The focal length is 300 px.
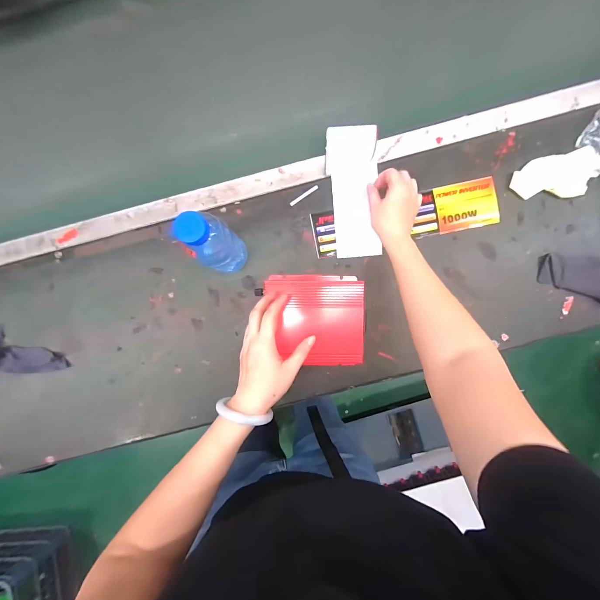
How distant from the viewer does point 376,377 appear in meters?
0.570

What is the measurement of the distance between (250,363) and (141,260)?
0.337 metres

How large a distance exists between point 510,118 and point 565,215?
200 mm

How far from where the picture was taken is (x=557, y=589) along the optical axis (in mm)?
145

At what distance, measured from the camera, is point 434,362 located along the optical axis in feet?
1.181

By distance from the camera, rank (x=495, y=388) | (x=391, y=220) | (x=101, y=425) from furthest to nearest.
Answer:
1. (x=101, y=425)
2. (x=391, y=220)
3. (x=495, y=388)

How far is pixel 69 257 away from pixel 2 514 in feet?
4.349

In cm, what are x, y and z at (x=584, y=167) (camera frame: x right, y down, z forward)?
(50.3, -23.2, 56.3)

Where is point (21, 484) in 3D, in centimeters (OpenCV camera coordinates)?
(-110.4, 73.1, 114.0)

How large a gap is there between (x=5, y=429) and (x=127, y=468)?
32.87 inches

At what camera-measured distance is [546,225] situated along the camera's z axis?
572mm

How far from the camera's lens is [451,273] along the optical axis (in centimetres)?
57.5

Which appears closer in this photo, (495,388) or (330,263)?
(495,388)

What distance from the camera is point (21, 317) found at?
0.570 metres

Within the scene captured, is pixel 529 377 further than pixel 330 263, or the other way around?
pixel 529 377

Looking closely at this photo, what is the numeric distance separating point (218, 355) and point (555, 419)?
150.7cm

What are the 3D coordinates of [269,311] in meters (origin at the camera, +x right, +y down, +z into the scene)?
(-0.042, 0.017, 0.413)

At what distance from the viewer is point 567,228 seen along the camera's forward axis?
567 millimetres

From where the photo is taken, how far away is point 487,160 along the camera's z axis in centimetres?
57.3

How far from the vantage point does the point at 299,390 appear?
563 millimetres

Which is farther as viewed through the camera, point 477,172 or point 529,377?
point 529,377

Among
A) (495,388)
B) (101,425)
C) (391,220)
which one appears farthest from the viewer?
(101,425)

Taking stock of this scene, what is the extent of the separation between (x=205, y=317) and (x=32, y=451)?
50.4 cm
